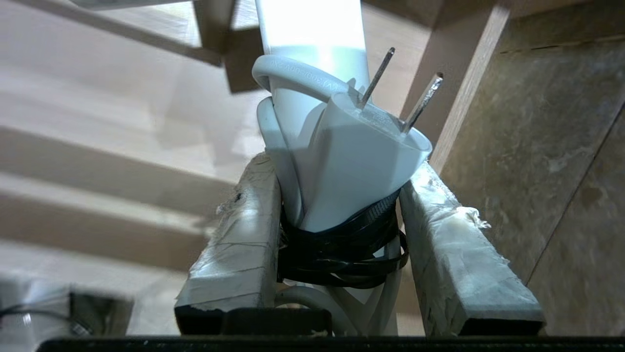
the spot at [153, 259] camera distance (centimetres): 29.0
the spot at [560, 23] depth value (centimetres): 34.4
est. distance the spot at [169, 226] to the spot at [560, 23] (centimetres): 48.0
